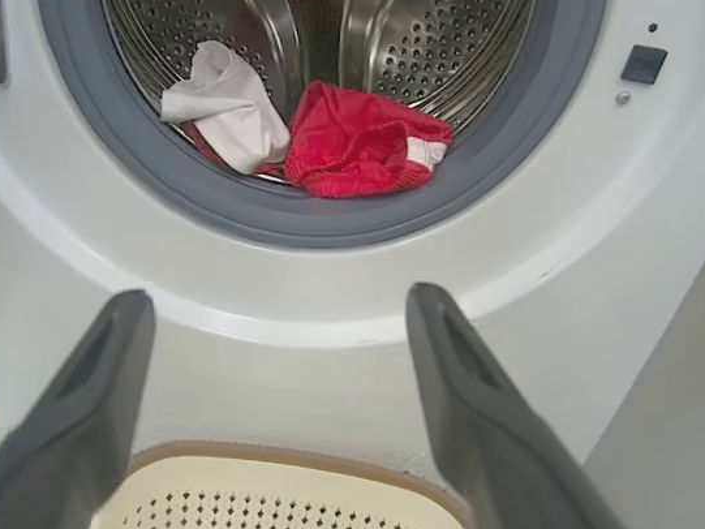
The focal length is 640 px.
Is it the case that point (636, 314) is closer to the camera than point (637, 97)?
No.
Where along the depth axis is point (214, 284), counting from the camera (cm)? Roughly is fine.
48
What's the depth of point (574, 304) in this frame (cm)? Roughly is fine.
48
point (628, 344) further than 40 centimeters from cam
Yes.
how far is it point (637, 97) to point (574, 304)
Measure in cm. Roughly is fine.
15
